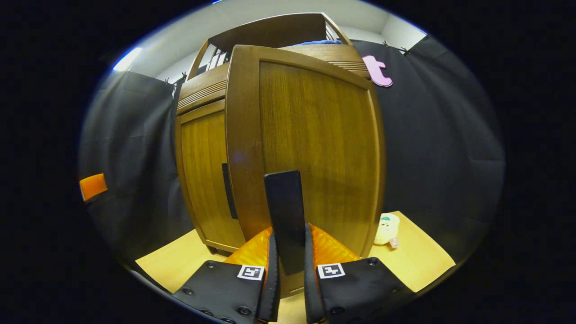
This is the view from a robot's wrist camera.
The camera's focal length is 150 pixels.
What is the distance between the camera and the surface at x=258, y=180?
Seen from the camera, the surface at x=258, y=180 lies at a depth of 14.1 cm.
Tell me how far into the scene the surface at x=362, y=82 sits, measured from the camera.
The z-distance from the camera to the surface at x=362, y=82 is 20.8 cm.
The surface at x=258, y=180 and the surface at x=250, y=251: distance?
The distance from the surface at x=258, y=180 to the surface at x=250, y=251 is 7.8 cm.
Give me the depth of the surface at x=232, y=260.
Relative to the camera, the surface at x=232, y=260 sits at a depth of 7.5 cm.
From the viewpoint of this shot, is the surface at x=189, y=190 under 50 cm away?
Yes
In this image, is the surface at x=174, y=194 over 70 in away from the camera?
No
